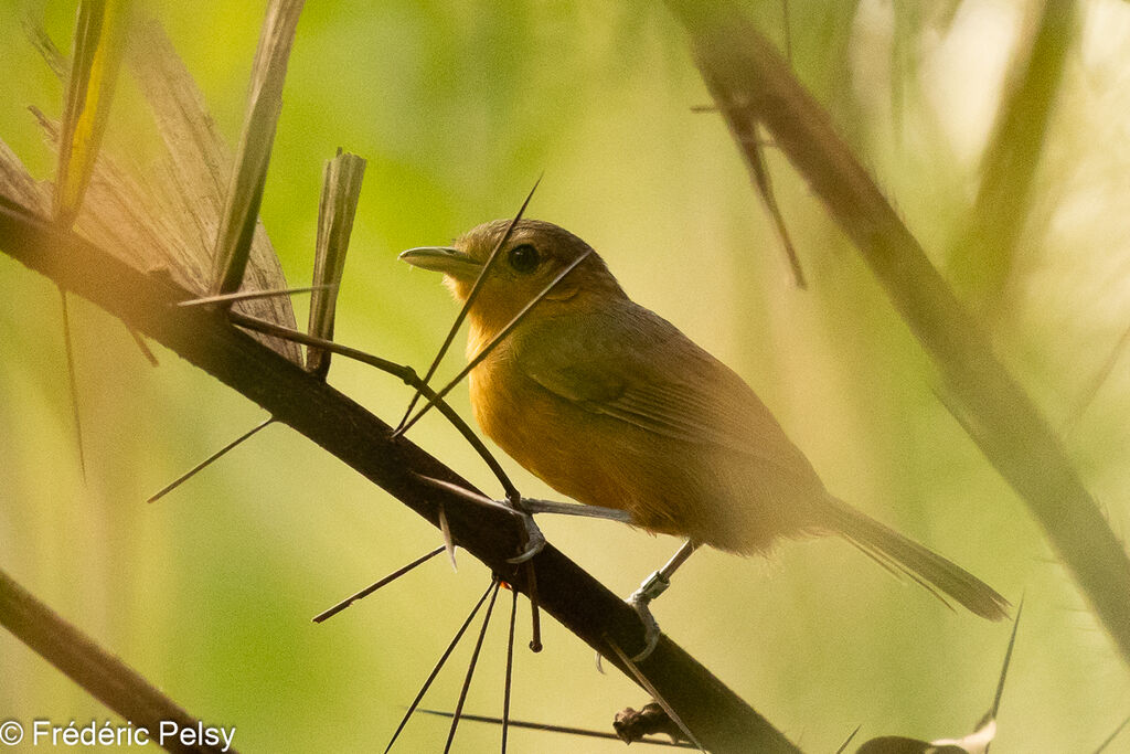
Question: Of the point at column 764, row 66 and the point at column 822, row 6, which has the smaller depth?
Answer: point at column 764, row 66

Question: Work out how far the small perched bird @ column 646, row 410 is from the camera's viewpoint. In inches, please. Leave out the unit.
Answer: 12.3

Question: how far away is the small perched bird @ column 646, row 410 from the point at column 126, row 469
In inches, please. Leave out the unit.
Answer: 4.2

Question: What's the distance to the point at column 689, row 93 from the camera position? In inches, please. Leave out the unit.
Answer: 11.2

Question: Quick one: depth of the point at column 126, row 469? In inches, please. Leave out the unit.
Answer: 10.4

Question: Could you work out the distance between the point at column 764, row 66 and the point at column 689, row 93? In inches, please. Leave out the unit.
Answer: 1.6

